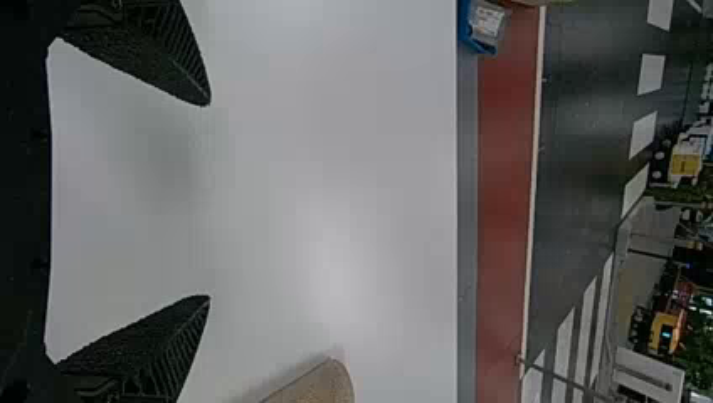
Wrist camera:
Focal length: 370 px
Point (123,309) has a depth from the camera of 228mm.
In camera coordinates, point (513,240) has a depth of 2714mm.
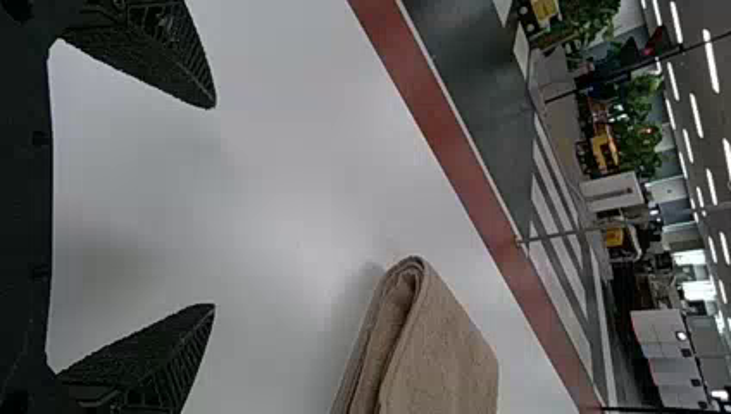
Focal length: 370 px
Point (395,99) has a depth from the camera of 467mm.
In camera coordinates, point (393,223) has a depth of 403mm.
